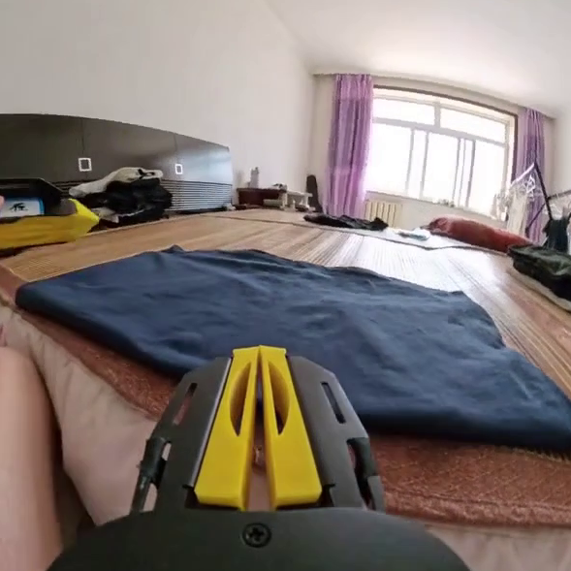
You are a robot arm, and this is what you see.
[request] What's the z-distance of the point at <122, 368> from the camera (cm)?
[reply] 22.1 cm
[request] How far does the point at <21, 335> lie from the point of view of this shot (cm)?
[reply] 25.4 cm
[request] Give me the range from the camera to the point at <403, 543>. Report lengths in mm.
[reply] 36 mm
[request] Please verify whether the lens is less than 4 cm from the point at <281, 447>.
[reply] nope
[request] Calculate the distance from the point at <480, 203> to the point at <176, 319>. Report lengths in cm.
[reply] 530.9 cm
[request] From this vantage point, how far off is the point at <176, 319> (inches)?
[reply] 12.2 in
